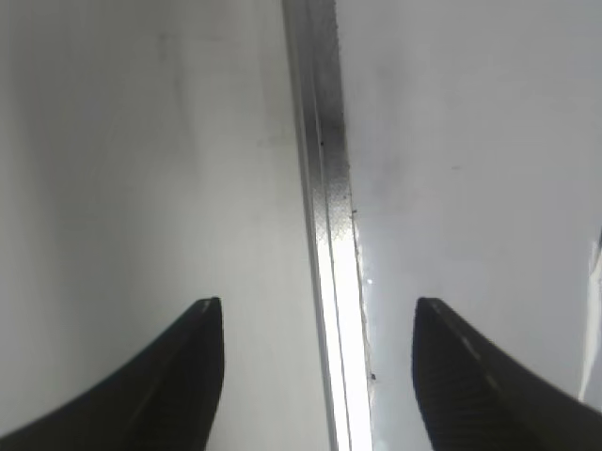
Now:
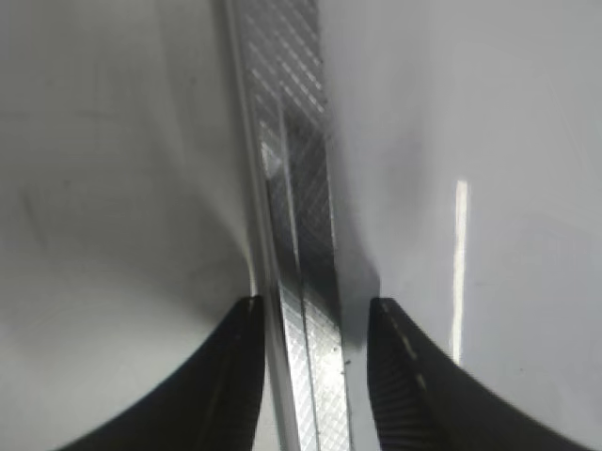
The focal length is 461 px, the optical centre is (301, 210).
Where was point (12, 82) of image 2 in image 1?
[180, 22]
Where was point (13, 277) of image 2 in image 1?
[167, 129]
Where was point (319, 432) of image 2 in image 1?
[334, 265]
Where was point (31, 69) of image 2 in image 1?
[189, 16]
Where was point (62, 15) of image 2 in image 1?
out of view
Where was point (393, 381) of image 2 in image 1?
on the gripper
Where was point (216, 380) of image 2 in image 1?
on the gripper
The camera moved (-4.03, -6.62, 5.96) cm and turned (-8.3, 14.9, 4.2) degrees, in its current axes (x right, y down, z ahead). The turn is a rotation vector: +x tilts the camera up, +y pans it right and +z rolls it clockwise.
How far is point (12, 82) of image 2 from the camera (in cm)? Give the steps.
Same point in image 1: (180, 22)
Lens distortion: small
With the camera's turn undone = (180, 22) rotated by (8.3, -14.9, -4.2) degrees = (3, -75)
Disparity in y = -75 - 82 = -157 px
Pixels from centre = -75 - 210 = -285 px
Depth = (focal length * move down - pixels from centre * move ahead) / disparity = (461 * (-6.62) - (-285) * 5.96) / (-157) = (-3051.82 - (-1698.6)) / (-157) = -1353.22 / (-157) = 8.6 cm
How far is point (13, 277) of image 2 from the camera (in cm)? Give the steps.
Same point in image 1: (167, 129)
Lens distortion: small
With the camera's turn undone = (167, 129) rotated by (8.3, -14.9, -4.2) degrees = (5, 59)
Disparity in y = 59 - 277 = -218 px
Pixels from centre = 59 - 210 = -151 px
Depth = (focal length * move down - pixels from centre * move ahead) / disparity = (461 * (-6.62) - (-151) * 5.96) / (-218) = (-3051.82 - (-899.96)) / (-218) = -2151.86 / (-218) = 9.9 cm
